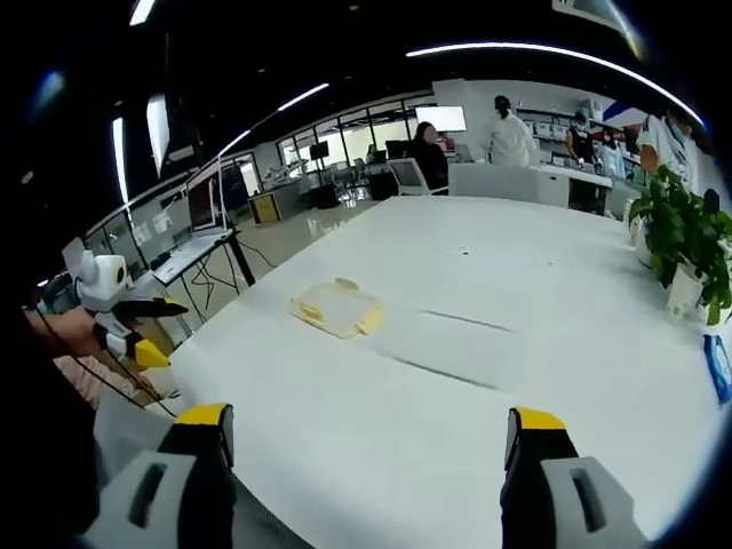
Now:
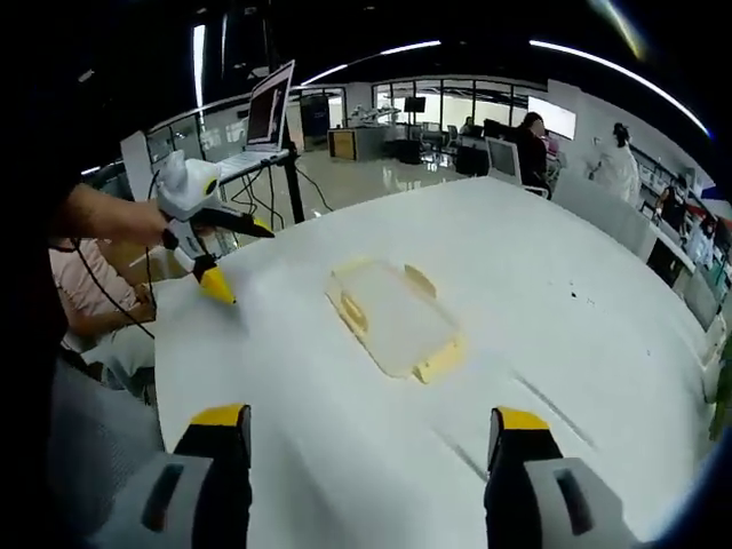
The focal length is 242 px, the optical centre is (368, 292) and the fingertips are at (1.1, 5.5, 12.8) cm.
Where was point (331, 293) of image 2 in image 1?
[293, 310]
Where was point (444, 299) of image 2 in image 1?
[364, 289]
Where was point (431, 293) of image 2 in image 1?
[356, 288]
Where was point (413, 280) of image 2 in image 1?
[343, 286]
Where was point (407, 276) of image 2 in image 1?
[338, 285]
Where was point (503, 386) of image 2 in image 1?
[417, 318]
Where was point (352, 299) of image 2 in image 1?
[309, 305]
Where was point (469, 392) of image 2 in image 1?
[397, 328]
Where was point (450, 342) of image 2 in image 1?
[374, 308]
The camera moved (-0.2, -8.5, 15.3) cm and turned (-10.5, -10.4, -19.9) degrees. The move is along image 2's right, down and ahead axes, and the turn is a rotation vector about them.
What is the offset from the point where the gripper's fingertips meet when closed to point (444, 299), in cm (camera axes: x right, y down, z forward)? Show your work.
In image 1: (364, 289)
Lens distortion: small
With the camera's turn undone = (364, 289) rotated by (10.5, 10.4, 19.9) degrees = (417, 251)
Disparity in y = 251 - 299 = -48 px
Pixels from centre = 251 - 292 = -41 px
Depth = (focal length * move down - pixels from centre * move ahead) / disparity = (242 * (-8.5) - (-41) * 15.3) / (-48) = (-2057 - (-627.3)) / (-48) = -1429.7 / (-48) = 29.8 cm
Right of the camera: about 9.7 cm
Down from the camera: about 0.8 cm
From the fingertips = (right, down, depth) - fingertips = (9.7, 0.8, 29.8) - (1.1, 5.5, 12.8) = (8.6, -4.7, 17.0) cm
Would closing now pinch that exact spot? no
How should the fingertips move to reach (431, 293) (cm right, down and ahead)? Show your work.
In image 1: (356, 288)
Lens distortion: small
With the camera's turn undone = (356, 288) rotated by (10.5, 10.4, 19.9) degrees = (410, 247)
Disparity in y = 247 - 293 = -46 px
Pixels from centre = 247 - 292 = -45 px
Depth = (focal length * move down - pixels from centre * move ahead) / disparity = (242 * (-8.5) - (-45) * 15.3) / (-46) = (-2057 - (-688.5)) / (-46) = -1368.5 / (-46) = 29.8 cm
Right of the camera: about 8.0 cm
Down from the camera: about 0.1 cm
From the fingertips = (right, down, depth) - fingertips = (8.0, 0.1, 29.8) - (1.1, 5.5, 12.8) = (6.9, -5.4, 17.0) cm
Would closing now pinch that exact spot? no
